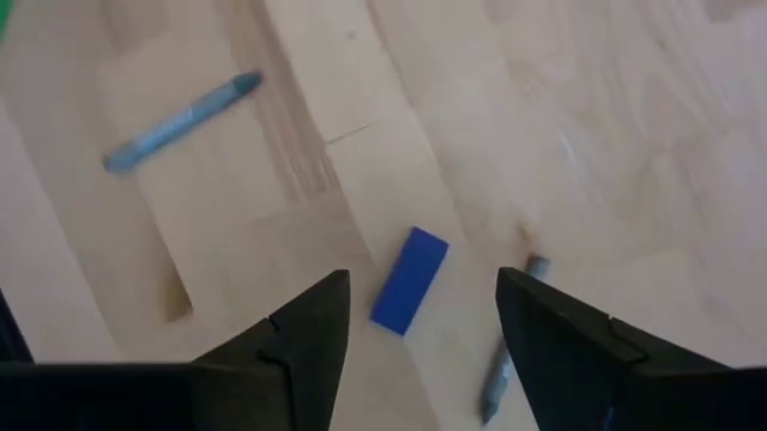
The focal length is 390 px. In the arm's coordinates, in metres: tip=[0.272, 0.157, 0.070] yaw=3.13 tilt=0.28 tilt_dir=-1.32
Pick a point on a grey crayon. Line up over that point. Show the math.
Grey crayon: pixel (219, 99)
Where the gripper would land: (419, 241)
Offset right in the image ~ -0.096 m
Offset up in the image ~ 0.067 m
Image right, in the arm's axes = (cos(yaw), sin(yaw)) = (cos(3.13), sin(3.13)) = (-1.000, 0.012)
Image up, in the arm's axes = (-sin(yaw), cos(yaw)) = (-0.012, -1.000)
Move = offset right * image right + offset up * image up = -0.096 * (-1.000, 0.012) + 0.067 * (-0.012, -1.000) = (0.095, -0.068) m
Goal = tip + move = (0.272, 0.157) + (0.095, -0.068) = (0.367, 0.089) m
Length of the move = sqrt(0.095**2 + (-0.068)**2) = 0.117 m
Lined up before the move (within 0.02 m)? 0.117 >= 0.02, so no
